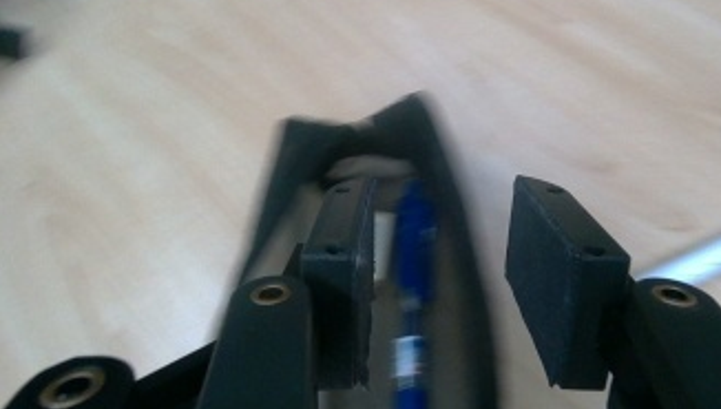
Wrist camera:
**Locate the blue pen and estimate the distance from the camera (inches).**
<410, 297>, 8.4 inches

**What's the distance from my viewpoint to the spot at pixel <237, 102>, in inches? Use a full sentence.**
Relative to the camera, the spot at pixel <237, 102> sits at a depth of 11.2 inches.

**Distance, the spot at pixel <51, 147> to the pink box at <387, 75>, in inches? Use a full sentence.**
I don't see any pink box in this image.

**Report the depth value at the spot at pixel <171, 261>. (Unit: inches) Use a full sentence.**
The camera is separated from the spot at pixel <171, 261> by 9.9 inches.

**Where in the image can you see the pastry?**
There isn't a pastry in this view.

